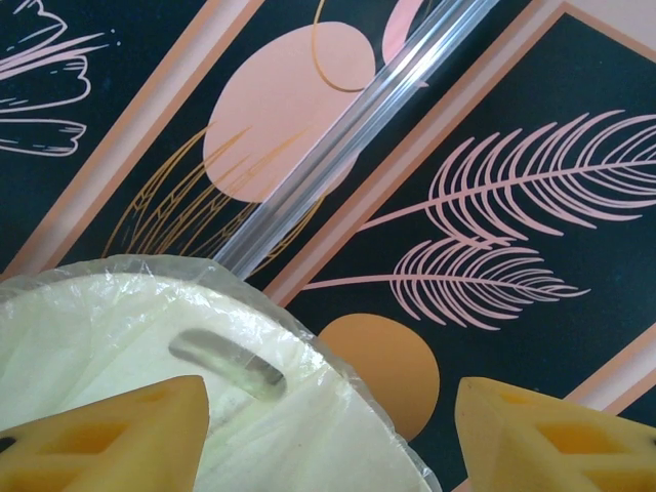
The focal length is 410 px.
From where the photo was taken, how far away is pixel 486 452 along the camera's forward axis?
8.3 cm

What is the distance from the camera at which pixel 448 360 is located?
1.618ft

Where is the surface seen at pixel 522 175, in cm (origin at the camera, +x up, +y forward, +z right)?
(8.7, 48.5, 23.6)

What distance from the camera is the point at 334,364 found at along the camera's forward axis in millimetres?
284

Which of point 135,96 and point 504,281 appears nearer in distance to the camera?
point 135,96

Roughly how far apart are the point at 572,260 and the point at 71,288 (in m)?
0.479

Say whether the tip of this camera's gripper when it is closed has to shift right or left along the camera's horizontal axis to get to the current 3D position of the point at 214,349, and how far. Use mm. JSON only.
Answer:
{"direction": "left", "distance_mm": 74}

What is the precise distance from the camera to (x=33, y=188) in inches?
13.33

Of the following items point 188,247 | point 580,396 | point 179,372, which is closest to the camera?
point 179,372

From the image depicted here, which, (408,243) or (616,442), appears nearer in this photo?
(616,442)

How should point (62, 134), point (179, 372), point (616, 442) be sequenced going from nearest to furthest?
point (616, 442) → point (179, 372) → point (62, 134)

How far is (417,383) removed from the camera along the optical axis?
0.503 m

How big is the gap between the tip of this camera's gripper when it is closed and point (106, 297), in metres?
0.145

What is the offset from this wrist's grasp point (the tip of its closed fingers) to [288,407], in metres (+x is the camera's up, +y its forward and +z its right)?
(-0.077, 0.190, -0.028)

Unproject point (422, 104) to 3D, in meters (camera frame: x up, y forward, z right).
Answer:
(0.194, 0.544, 0.130)

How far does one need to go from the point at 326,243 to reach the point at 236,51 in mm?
281

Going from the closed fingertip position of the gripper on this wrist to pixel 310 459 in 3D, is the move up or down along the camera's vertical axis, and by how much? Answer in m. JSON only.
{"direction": "down", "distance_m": 0.111}

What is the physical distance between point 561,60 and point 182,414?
1.862ft

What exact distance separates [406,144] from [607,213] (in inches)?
9.83

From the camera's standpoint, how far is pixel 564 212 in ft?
1.515

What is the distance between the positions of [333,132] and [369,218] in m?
0.129

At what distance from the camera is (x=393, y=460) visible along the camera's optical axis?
0.258m

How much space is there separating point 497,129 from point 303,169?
0.841 feet

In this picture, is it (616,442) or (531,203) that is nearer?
(616,442)

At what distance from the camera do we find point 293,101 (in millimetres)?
471

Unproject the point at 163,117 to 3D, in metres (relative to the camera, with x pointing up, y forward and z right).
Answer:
(0.121, 0.373, -0.150)

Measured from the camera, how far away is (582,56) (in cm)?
47.0
